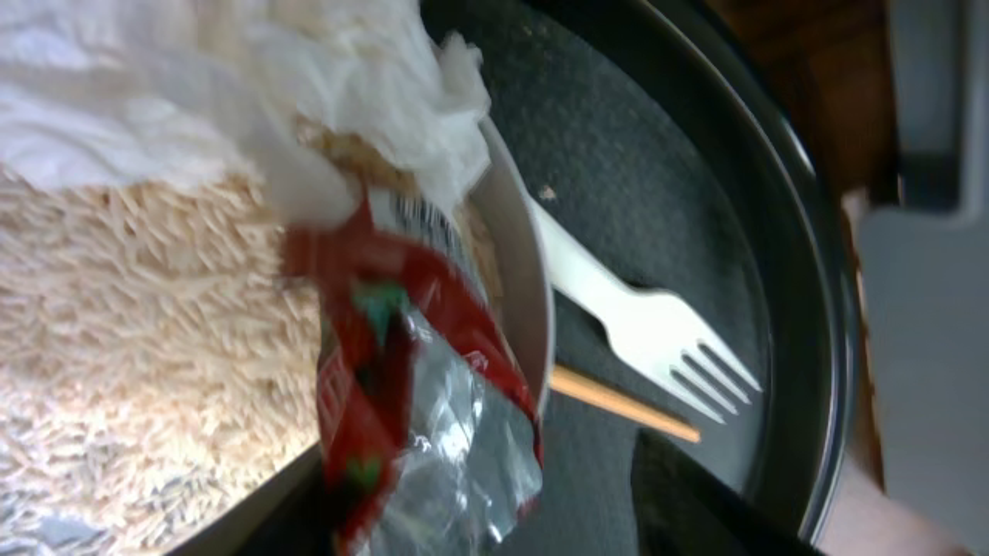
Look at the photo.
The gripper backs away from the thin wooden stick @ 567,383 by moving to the left.
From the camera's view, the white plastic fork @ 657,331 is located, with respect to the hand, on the right.
